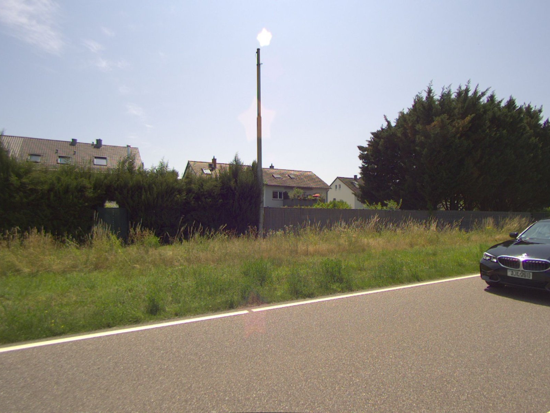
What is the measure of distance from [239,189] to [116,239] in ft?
30.8

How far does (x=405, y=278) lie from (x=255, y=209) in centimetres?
1149

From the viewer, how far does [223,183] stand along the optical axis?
57.8 feet

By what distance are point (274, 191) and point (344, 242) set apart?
149 ft

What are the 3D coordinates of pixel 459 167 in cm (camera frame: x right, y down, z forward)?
(1295, -264, 2407)

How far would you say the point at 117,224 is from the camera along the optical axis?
49.3ft

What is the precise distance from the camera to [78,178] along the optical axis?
47.0 feet

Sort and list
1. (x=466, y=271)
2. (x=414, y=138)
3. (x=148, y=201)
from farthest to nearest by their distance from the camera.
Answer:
(x=414, y=138) > (x=148, y=201) > (x=466, y=271)

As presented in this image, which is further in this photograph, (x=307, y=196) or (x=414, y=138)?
(x=307, y=196)

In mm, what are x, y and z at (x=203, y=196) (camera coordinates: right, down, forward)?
(-3709, -497, 17430)

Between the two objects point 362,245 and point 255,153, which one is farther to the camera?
point 255,153

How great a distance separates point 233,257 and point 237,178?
889 centimetres

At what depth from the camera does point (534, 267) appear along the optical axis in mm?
6810

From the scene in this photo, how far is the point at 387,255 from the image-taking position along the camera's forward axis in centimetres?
1028

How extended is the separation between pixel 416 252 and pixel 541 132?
27.0m

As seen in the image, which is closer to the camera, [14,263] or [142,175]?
[14,263]

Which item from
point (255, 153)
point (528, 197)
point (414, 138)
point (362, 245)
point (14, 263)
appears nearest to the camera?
point (14, 263)

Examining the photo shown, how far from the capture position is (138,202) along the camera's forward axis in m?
15.3

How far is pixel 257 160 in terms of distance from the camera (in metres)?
18.7

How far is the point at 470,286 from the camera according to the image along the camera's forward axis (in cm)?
714

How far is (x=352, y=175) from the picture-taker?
2636 inches

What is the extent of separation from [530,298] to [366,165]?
79.1 feet

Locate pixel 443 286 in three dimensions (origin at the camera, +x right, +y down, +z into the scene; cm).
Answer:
(342, 156, 694)
